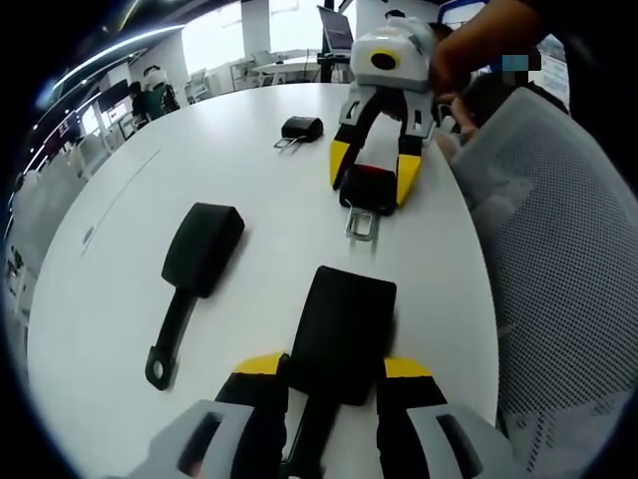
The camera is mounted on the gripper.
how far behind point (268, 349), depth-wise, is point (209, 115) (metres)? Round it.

0.27 m

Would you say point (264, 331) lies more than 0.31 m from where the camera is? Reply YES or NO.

NO

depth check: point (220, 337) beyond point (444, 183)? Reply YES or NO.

NO

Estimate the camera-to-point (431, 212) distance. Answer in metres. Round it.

0.19 m

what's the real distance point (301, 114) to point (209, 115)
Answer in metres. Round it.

0.29 m

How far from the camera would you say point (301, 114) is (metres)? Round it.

0.33 m

